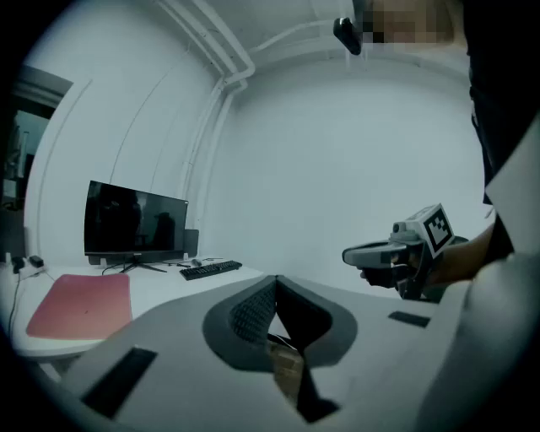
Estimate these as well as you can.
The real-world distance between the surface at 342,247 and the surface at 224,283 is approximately 77.3 centimetres.
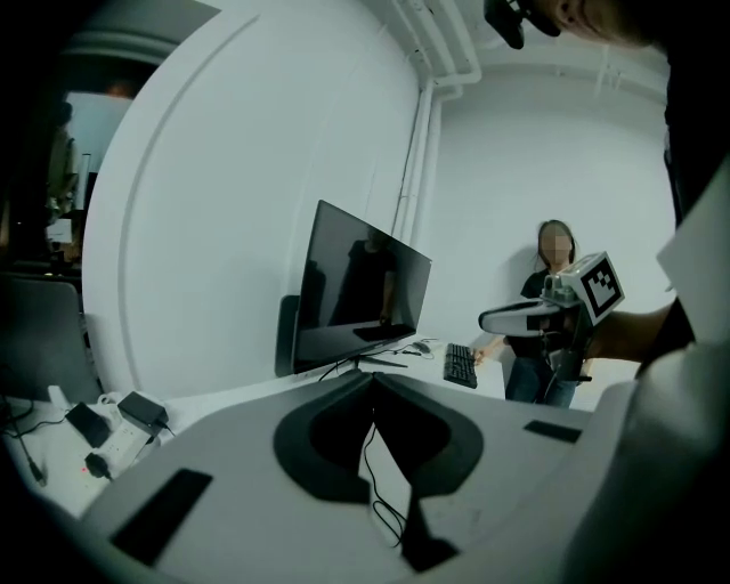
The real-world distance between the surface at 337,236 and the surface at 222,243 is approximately 28.3 centimetres.
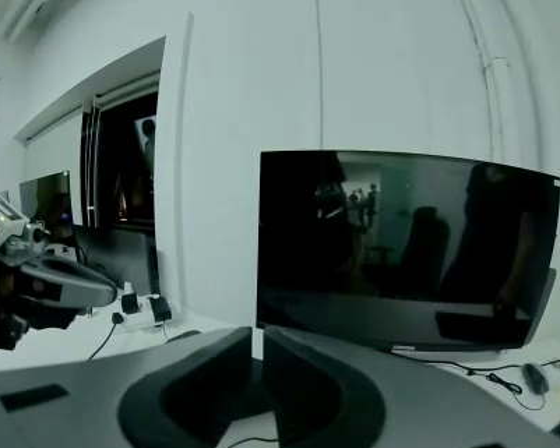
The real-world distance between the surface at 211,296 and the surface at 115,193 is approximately 98.5 centimetres.
